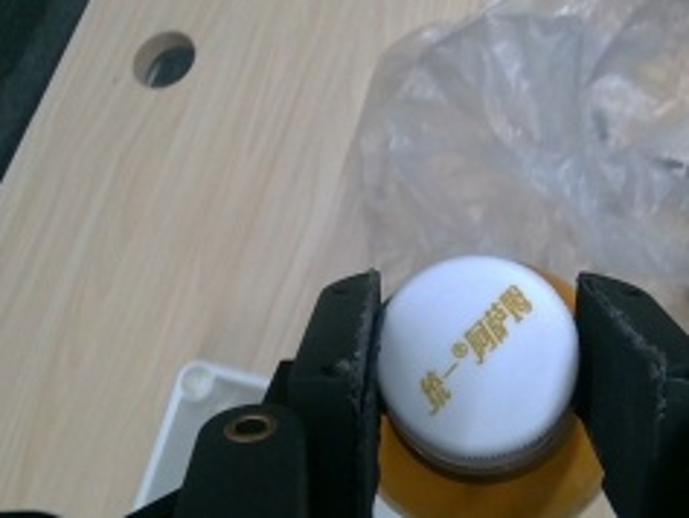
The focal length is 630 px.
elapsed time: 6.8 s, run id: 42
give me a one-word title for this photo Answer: grip
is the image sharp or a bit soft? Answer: it's a bit soft and grainy, though the main shapes are still clear.
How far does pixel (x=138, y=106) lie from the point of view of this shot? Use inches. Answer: About 19.1 in
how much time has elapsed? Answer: 6.8 seconds
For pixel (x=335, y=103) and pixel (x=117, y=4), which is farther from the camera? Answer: Pixel (x=117, y=4)
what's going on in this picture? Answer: a black gripper is holding a bottle with a white lid and amber contents above a light wooden surface, with a clear plastic bag lying nearby.
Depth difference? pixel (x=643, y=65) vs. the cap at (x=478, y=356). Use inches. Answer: About 11.9 in
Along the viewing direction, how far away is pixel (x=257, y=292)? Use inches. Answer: About 16.2 in
